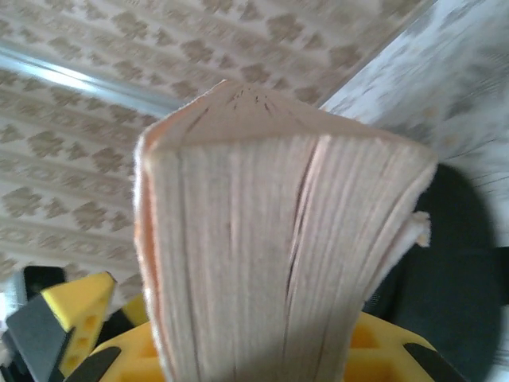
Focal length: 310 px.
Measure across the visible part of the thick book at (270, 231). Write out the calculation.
Real size ≈ 5.3 cm
Opposite edges: (135, 231), (428, 231)
Apparent size = 428 − 135 = 293 px
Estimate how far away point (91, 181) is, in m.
0.722
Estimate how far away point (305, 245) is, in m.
0.054
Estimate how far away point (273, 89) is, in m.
0.736
